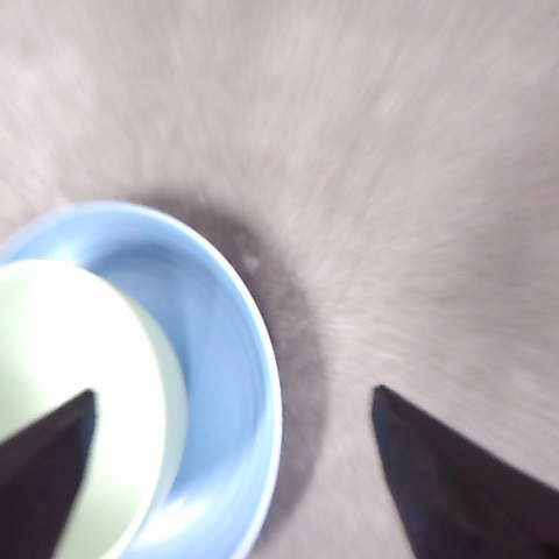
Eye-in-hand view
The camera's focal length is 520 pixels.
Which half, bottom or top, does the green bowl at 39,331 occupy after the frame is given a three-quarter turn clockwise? bottom
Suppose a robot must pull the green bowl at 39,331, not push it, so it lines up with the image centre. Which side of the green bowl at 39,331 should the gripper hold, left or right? right
